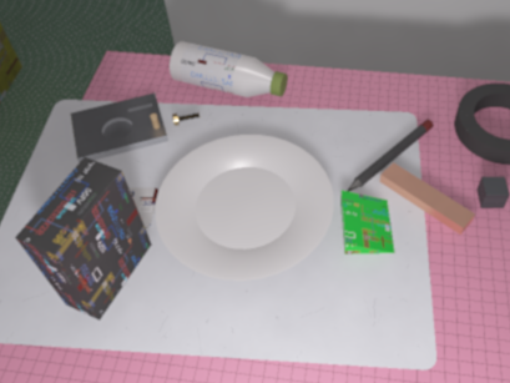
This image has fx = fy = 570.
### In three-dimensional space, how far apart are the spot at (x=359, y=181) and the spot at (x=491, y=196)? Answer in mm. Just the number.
142

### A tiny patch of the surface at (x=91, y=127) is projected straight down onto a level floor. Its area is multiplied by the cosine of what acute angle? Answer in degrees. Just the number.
0

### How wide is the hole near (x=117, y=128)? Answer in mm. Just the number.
37

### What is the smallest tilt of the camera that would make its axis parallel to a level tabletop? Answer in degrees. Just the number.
53

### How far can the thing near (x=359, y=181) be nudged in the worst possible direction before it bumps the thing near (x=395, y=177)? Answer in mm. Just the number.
6

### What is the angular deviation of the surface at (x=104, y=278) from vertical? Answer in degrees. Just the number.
0

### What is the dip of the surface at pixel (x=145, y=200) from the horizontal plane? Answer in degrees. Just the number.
0

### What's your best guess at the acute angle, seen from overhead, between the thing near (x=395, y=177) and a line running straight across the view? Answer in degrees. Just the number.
45

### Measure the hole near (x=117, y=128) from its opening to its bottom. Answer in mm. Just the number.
5

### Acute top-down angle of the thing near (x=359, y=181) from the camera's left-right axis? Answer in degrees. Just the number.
41

